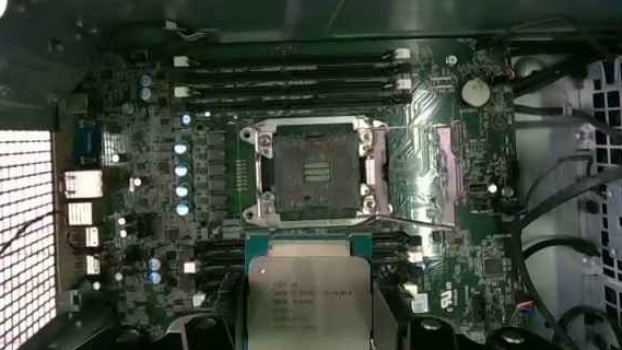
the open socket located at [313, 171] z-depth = 30.0 cm
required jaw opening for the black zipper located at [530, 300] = not found
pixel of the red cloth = not in the image
